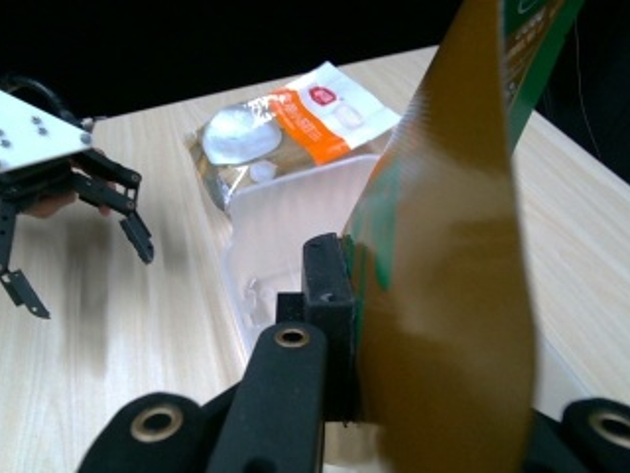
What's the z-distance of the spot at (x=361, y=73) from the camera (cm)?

around 58.2 cm

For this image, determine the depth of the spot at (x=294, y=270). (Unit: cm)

around 36.4 cm

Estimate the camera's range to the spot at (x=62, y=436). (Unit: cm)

around 28.2 cm

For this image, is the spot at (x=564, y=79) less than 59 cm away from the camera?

no

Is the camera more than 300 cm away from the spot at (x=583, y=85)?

no

